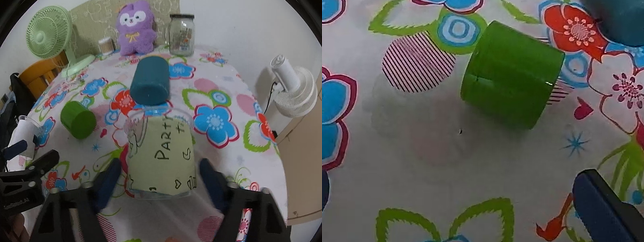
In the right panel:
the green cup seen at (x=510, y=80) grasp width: 5 centimeters
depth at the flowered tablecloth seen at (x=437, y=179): 16 centimeters
